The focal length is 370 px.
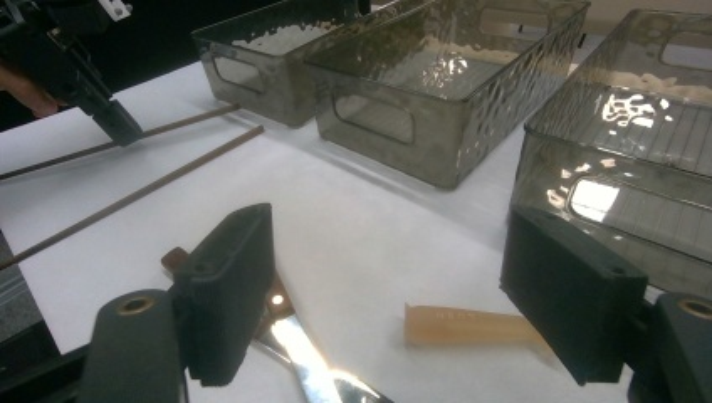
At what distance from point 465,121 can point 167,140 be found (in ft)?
1.016

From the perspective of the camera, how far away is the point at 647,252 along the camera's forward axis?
195mm

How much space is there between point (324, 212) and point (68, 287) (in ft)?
0.601

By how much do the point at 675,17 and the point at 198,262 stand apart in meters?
0.444

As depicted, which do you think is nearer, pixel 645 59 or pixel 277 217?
pixel 277 217

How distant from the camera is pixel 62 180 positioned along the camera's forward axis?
34.7 cm

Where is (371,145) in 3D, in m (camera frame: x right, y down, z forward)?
(0.014, -0.048, 0.312)

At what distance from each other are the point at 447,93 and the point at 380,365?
0.312m

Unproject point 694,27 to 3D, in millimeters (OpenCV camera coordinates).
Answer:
(299, -154, 322)

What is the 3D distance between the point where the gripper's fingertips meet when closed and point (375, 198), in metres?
0.176

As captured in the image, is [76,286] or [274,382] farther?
[76,286]

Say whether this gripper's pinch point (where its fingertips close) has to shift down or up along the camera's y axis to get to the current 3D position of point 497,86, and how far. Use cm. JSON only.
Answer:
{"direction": "up", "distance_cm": 9.1}

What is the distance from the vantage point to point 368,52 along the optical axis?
1.217 feet

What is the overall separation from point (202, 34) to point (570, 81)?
14.70 inches

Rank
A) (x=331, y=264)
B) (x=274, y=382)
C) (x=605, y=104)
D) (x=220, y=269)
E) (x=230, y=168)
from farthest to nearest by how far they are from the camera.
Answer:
(x=605, y=104) → (x=230, y=168) → (x=331, y=264) → (x=274, y=382) → (x=220, y=269)

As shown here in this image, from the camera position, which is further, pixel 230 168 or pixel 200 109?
pixel 200 109

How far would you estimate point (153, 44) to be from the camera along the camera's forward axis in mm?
593

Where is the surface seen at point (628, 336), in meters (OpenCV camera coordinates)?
(0.051, 0.025, 0.067)

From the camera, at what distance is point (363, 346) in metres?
0.198

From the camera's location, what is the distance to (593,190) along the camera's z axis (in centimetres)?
24.1

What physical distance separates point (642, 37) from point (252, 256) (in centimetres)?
43.3

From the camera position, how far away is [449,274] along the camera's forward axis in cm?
22.8

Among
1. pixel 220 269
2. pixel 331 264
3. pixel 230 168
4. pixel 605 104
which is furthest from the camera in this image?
pixel 605 104

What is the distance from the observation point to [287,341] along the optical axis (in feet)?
0.661

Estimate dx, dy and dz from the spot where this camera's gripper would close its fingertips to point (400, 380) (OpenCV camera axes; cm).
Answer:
(1.4, 8.4, 7.1)

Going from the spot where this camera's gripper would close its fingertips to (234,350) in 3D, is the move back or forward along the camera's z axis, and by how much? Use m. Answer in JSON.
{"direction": "back", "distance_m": 0.040}

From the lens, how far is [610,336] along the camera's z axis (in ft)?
0.224
